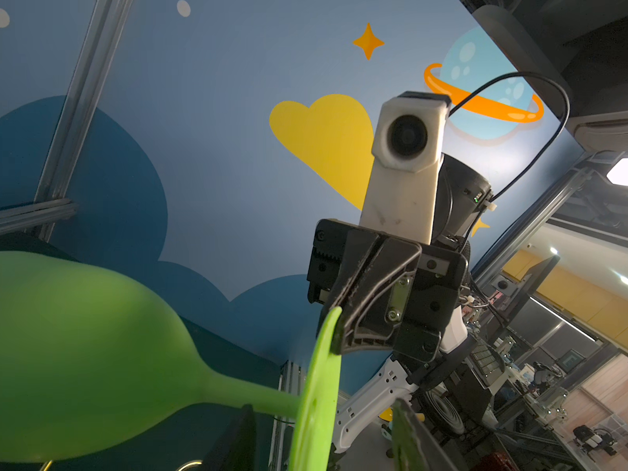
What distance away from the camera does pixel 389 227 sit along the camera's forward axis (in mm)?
172

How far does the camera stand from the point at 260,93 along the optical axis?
61.8 cm

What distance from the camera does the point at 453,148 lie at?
2.161ft

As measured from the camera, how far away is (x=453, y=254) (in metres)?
0.166

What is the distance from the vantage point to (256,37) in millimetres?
590

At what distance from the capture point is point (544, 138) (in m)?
0.655

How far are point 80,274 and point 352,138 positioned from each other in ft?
1.993

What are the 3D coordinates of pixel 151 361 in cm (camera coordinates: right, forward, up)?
(-6.4, 10.3, -4.7)

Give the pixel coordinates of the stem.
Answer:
(253, 397)

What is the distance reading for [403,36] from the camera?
594 millimetres

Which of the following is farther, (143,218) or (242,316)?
(242,316)

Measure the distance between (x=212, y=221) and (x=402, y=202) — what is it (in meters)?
0.620

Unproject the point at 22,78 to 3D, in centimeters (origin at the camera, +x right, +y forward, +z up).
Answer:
(-49.0, 49.6, 24.6)

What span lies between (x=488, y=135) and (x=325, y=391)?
29.41 inches

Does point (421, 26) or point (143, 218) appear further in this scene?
point (143, 218)

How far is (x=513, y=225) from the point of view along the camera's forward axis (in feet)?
2.335

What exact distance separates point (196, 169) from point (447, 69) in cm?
61.2

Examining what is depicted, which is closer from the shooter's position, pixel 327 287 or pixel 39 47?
pixel 327 287
